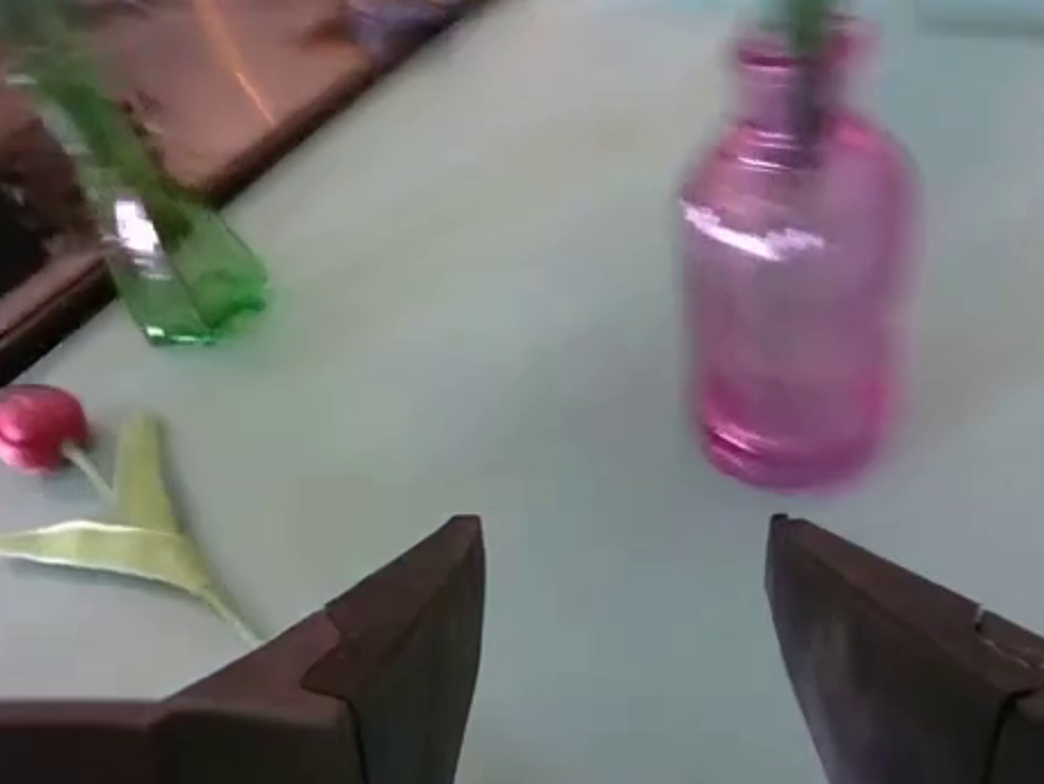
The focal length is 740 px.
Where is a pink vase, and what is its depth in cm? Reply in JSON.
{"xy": [796, 298], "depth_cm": 18.7}
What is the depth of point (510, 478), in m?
0.262
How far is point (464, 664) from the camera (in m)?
0.092
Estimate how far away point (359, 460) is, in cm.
28.3
